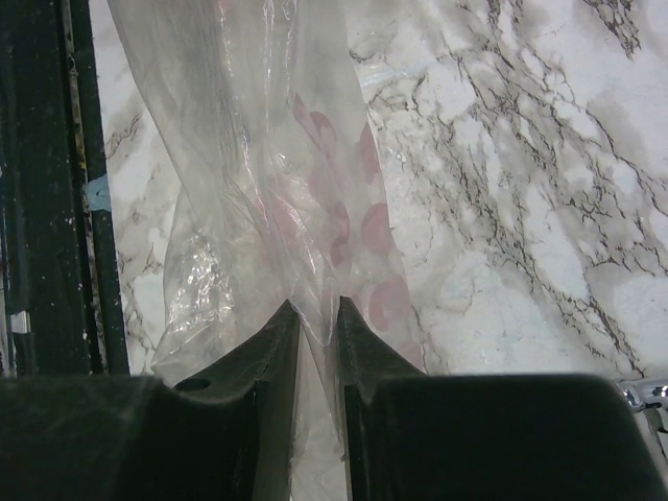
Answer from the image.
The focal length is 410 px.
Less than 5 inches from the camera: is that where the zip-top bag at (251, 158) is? no
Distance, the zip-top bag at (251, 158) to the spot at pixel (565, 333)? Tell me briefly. Roughly 9.2 inches.
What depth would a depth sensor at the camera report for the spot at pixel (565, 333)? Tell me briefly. Approximately 9.6 inches.
